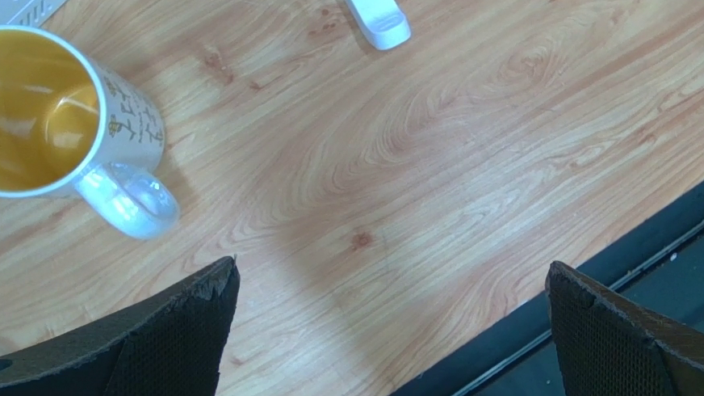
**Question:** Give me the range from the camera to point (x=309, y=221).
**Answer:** About 0.405 m from the camera.

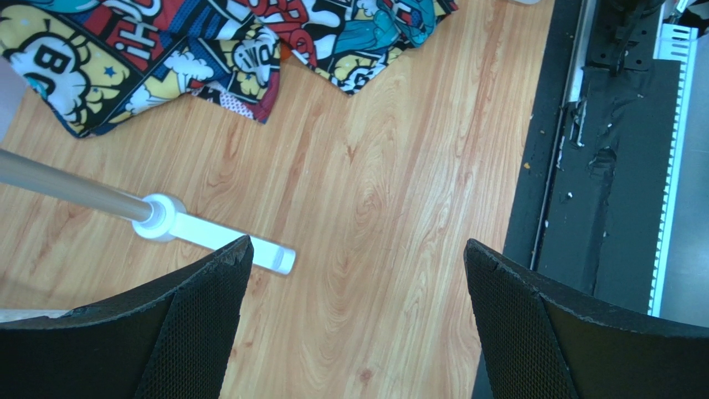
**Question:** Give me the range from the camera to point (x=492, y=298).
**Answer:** About 0.118 m from the camera.

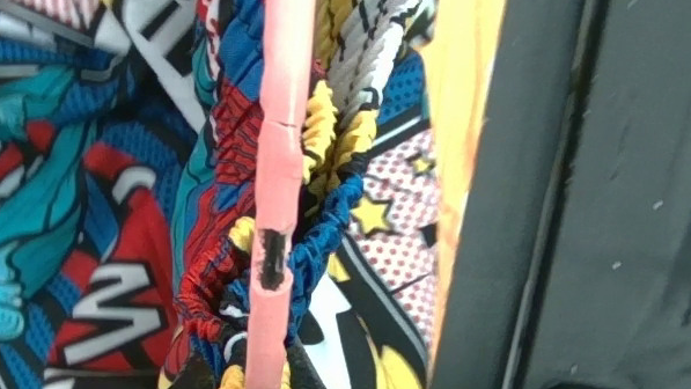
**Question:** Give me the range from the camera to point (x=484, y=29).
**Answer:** About 0.309 m from the camera.

